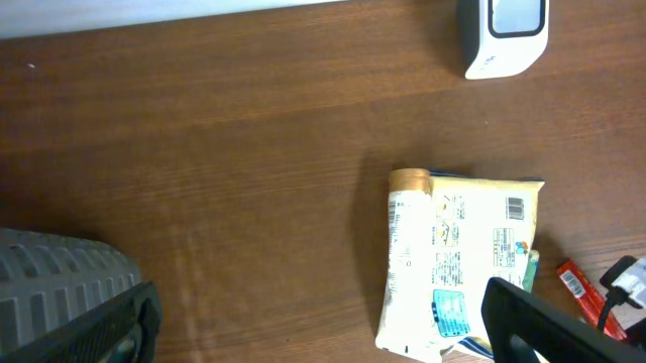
How far away from the viewer does the surface at x=388, y=185 sit?
A) 423 mm B) 232 mm
Answer: A) 423 mm
Distance from camera to the surface at x=623, y=204: does it exceed 200 mm?
A) No B) Yes
Answer: B) Yes
Work out how far the surface at x=627, y=311 is from the camera's viewpoint.
A) 1097 mm B) 402 mm C) 243 mm D) 664 mm
Answer: B) 402 mm
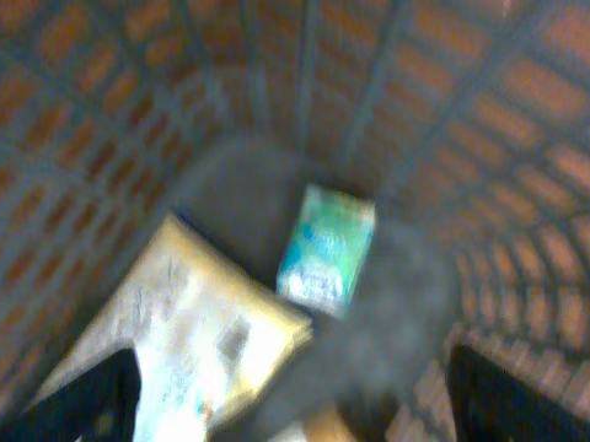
How far away from the viewer does the surface at x=284, y=204 sit?
A) 203 mm B) 305 mm C) 459 mm
Answer: B) 305 mm
Distance from camera to the surface at x=408, y=302: does it exceed 200 mm?
A) No B) Yes
Answer: B) Yes
Work out how far the surface at x=275, y=276 is from the camera's viewpoint.
A) 632 mm B) 1326 mm C) 2783 mm D) 301 mm
Answer: D) 301 mm
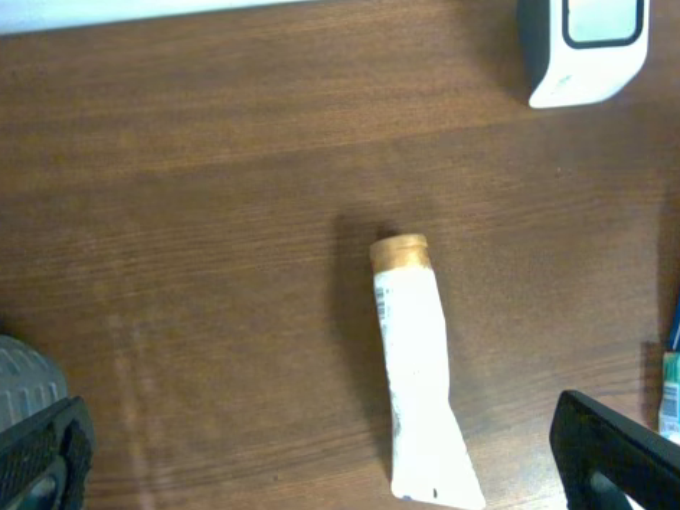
How far away from the viewer does the surface at x=103, y=151 sit?
A) 2294 mm B) 412 mm C) 731 mm D) 1294 mm
Answer: B) 412 mm
Distance from camera to the surface at x=18, y=166: does it exceed 800 mm?
A) Yes B) No
Answer: B) No
Work out how far the surface at x=242, y=427 is from the camera's viewpoint.
A) 145 mm B) 89 mm C) 389 mm D) 238 mm
Answer: C) 389 mm
